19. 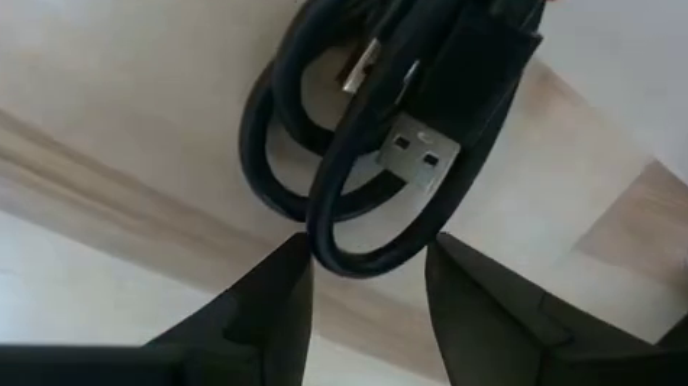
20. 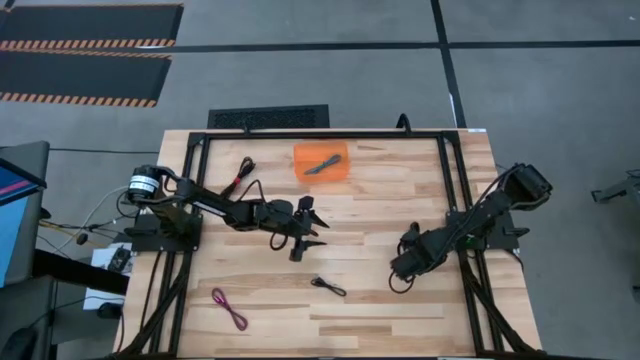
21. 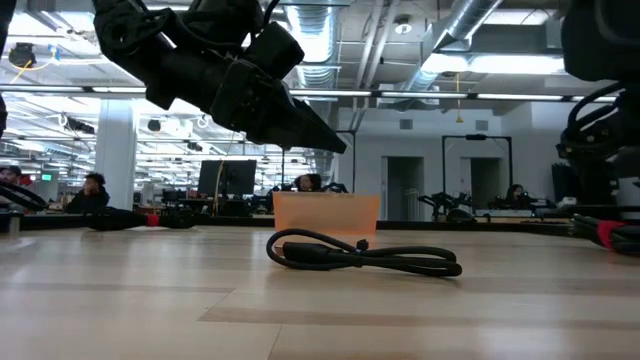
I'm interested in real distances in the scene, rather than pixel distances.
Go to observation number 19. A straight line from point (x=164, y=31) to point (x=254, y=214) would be 4.7cm long.
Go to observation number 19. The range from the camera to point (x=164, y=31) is 9.0cm.
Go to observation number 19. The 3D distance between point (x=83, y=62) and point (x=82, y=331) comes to 7.3cm.
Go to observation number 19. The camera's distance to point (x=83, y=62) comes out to 9.1cm.
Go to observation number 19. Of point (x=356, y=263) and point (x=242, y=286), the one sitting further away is point (x=356, y=263).
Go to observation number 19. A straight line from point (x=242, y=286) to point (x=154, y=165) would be 4.4cm long.
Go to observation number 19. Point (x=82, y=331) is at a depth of 12.3cm.
